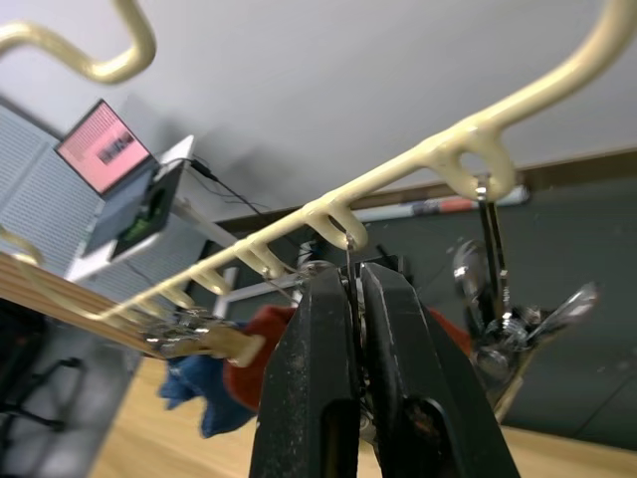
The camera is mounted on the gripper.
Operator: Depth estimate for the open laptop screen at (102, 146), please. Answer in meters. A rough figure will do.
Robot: Approximately 1.16 m
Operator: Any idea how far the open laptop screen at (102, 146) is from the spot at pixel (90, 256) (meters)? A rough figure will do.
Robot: Approximately 0.33 m
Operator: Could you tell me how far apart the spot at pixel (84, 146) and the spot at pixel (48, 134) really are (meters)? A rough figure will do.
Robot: Approximately 0.38 m
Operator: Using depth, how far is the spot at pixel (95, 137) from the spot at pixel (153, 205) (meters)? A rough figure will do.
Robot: Approximately 0.35 m
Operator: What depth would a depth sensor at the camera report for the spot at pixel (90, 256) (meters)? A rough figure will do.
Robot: Approximately 1.14 m
